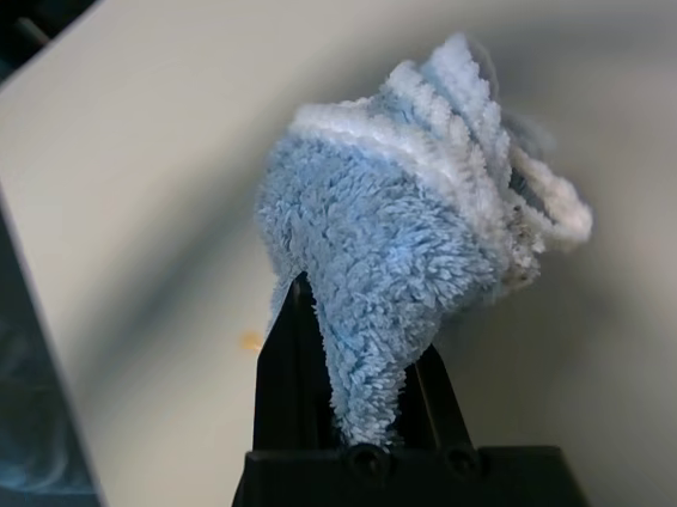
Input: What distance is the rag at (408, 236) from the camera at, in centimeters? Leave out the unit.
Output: 9.5
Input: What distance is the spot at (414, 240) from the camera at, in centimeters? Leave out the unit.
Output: 9.4
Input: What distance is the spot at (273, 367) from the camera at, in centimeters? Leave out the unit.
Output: 9.3
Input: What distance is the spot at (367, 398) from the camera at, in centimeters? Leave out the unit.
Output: 9.0
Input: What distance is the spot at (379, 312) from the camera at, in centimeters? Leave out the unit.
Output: 9.2
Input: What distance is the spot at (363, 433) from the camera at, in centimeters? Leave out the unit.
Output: 8.9
